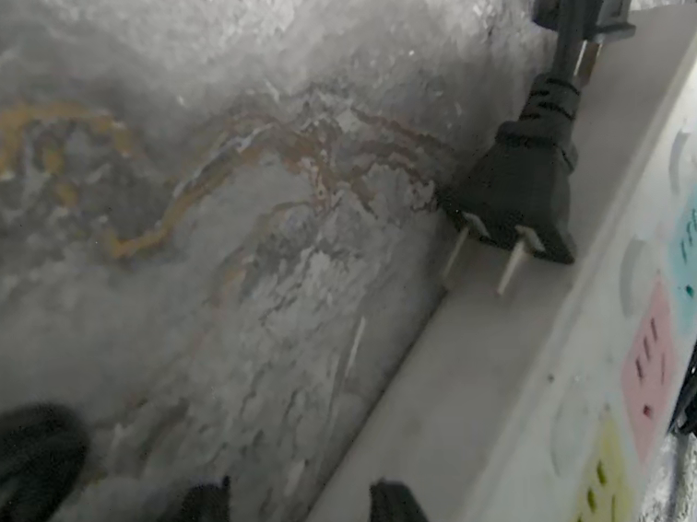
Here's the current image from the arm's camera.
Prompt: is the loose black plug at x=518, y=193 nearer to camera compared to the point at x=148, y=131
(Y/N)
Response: N

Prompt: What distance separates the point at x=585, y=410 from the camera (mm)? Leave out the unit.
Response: 134

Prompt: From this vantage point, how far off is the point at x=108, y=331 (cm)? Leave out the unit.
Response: 8.3

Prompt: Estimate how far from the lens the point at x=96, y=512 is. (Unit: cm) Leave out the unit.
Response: 8.6

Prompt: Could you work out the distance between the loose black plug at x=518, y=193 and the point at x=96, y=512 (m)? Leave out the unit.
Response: 0.092

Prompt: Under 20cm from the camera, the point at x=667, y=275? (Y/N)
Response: Y

